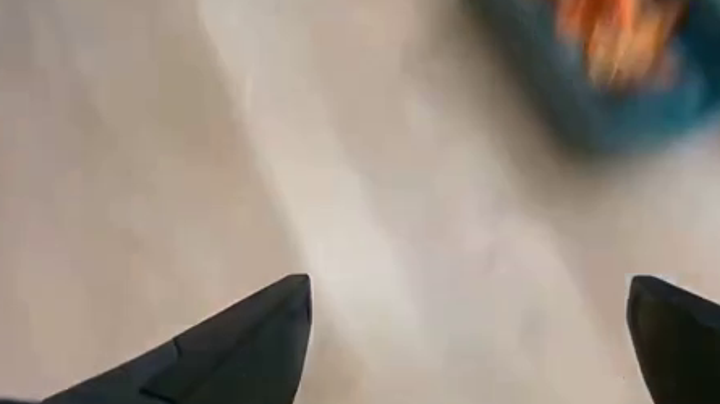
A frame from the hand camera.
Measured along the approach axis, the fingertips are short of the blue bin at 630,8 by 26.0 centimeters.
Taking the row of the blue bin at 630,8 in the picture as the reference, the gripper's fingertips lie below it.
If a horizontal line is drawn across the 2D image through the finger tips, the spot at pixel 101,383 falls below it.
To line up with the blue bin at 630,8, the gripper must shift right.
